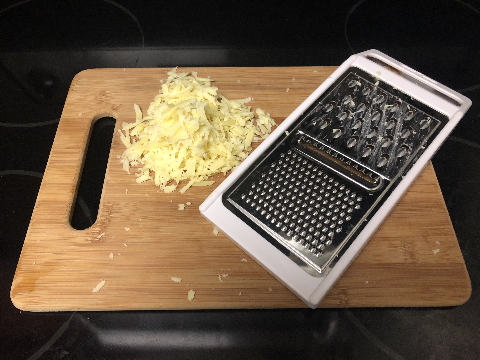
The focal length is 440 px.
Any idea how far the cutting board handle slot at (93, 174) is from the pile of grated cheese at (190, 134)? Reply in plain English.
Best guess: 0.098 m.
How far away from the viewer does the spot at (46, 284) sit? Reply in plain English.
The camera is 0.311 m from the spot at (46, 284).
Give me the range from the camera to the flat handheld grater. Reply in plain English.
I'd estimate 0.315 m.
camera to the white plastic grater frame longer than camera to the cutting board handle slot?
No
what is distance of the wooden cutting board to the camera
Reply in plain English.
0.325 m.
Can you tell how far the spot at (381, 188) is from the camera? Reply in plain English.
The spot at (381, 188) sits about 0.306 m away.
